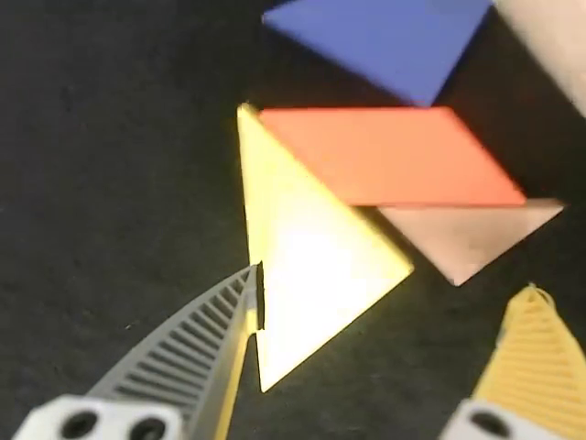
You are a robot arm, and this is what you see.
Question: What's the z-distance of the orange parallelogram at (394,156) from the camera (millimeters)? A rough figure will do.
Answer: 115 millimeters.

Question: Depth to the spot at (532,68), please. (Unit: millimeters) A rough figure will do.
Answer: 108 millimeters.

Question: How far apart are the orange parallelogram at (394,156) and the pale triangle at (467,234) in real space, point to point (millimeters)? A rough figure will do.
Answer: 31 millimeters.

